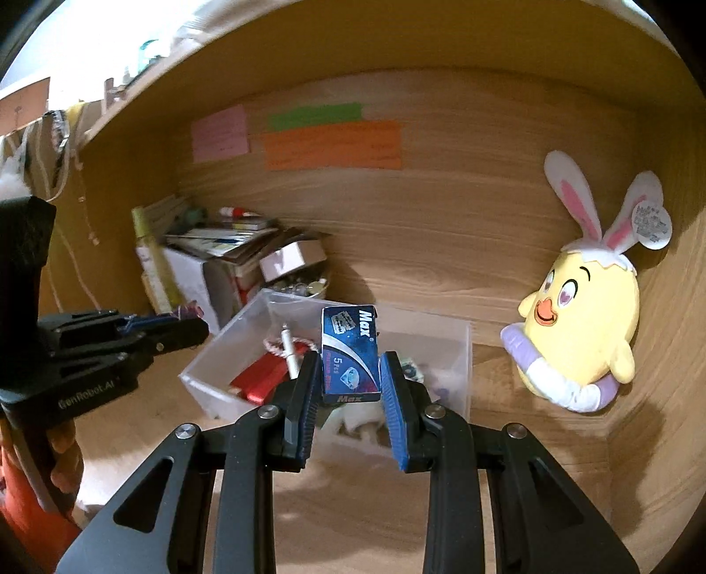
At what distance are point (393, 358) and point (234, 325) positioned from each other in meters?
0.23

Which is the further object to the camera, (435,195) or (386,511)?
(435,195)

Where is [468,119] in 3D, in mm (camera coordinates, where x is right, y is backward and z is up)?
(139, -245, 199)

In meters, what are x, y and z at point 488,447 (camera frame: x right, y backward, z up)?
(0.042, -0.065, -0.046)

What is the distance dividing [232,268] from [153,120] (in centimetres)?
30.4

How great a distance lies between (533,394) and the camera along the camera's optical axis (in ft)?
0.83

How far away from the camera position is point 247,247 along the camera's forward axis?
36.3 cm

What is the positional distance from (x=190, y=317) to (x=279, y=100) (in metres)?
0.33

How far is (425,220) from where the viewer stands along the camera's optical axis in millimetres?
334

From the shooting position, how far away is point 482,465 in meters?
0.06

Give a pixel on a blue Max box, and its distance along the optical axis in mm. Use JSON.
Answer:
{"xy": [350, 353], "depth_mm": 125}

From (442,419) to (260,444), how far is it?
0.177 ft

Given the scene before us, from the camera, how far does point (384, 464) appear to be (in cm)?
18.0

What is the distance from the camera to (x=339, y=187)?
357 mm

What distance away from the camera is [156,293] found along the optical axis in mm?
361

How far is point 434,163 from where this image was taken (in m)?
0.29

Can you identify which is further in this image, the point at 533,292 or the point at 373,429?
the point at 533,292

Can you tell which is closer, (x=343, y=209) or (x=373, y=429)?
(x=373, y=429)
